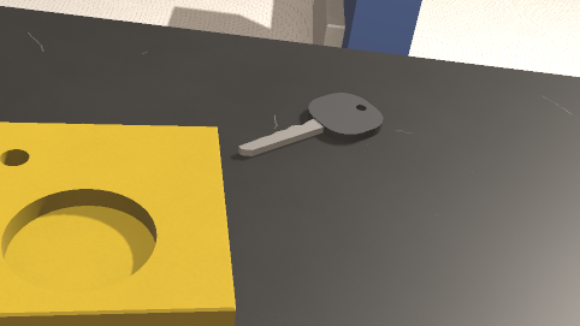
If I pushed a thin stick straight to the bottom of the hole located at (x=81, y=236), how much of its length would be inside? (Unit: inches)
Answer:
0.2
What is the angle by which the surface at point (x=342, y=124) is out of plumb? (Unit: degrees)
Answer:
90
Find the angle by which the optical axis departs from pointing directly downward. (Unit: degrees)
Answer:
53
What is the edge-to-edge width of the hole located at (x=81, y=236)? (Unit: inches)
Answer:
1.3
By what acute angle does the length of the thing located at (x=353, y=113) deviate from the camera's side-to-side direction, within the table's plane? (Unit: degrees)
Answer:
36
